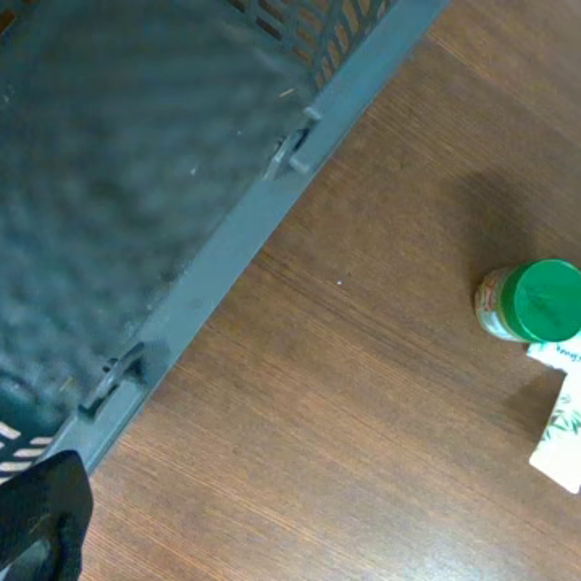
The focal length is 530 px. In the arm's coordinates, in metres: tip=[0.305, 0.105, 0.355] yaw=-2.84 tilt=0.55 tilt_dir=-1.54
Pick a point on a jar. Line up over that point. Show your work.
Jar: pixel (531, 296)
Spot straight below the gripper: (283, 359)
Error right in the picture ≈ 0.187 m
Error up in the picture ≈ 0.053 m
Picture right, in the arm's axes = (cos(yaw), sin(yaw)) = (cos(-2.84), sin(-2.84)) = (-0.955, -0.297)
Picture up, in the arm's axes = (-sin(yaw), cos(yaw)) = (0.297, -0.955)
Move = error right × picture right + error up × picture up = 0.187 × (-0.955, -0.297) + 0.053 × (0.297, -0.955) = (-0.163, -0.106) m
Target = tip + move = (0.305, 0.105) + (-0.163, -0.106) = (0.142, -0.001) m
Length of the move = √((-0.163)² + (-0.106)²) = 0.194 m
Lined up to begin with (within 0.02 m)? 0.194 ≥ 0.02, so no
